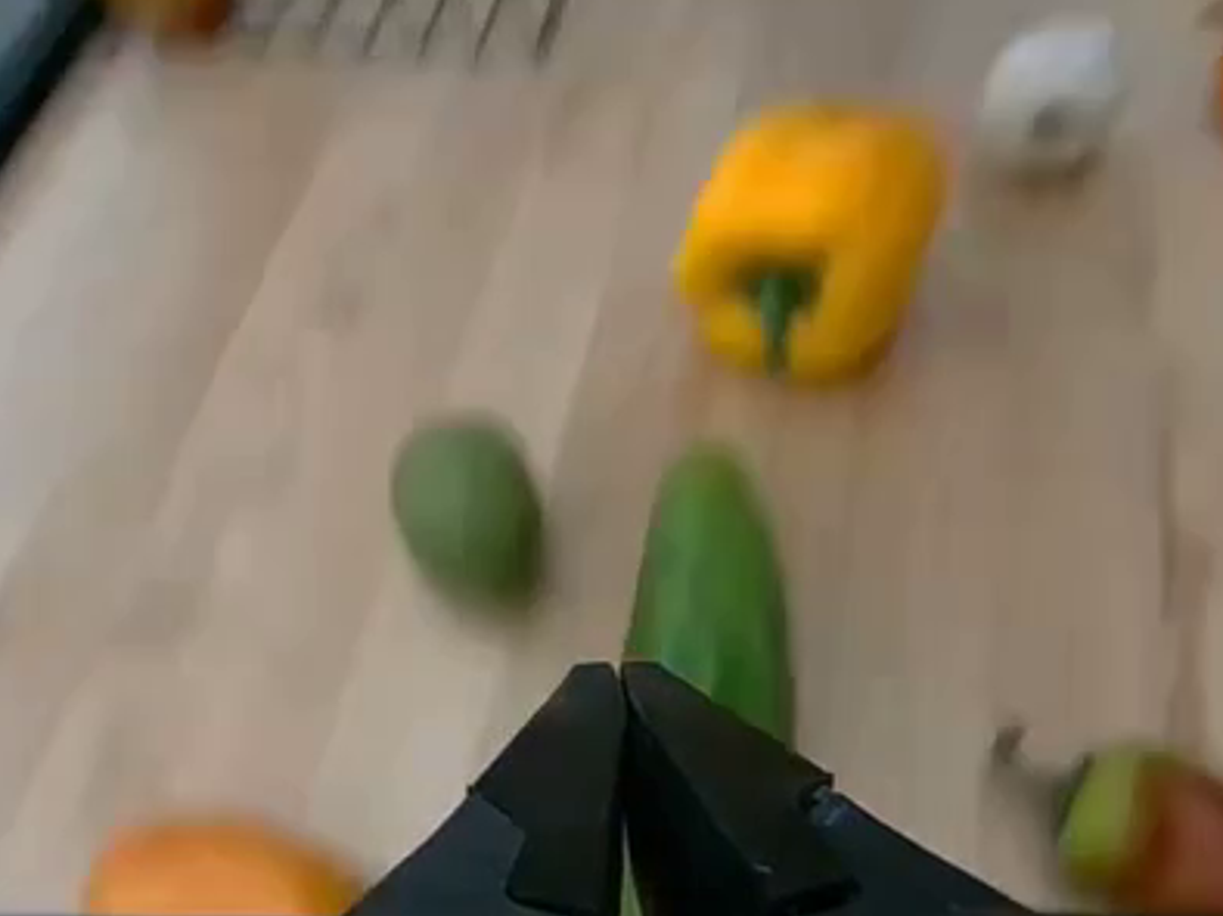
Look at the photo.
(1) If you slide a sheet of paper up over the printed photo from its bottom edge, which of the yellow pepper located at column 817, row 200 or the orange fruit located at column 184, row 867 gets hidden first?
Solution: The orange fruit.
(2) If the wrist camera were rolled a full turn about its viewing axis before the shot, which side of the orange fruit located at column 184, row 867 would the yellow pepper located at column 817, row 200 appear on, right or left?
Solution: Right.
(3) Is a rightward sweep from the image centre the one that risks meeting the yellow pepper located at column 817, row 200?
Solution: Yes.
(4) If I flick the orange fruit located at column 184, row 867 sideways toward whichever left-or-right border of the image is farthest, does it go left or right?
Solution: Right.
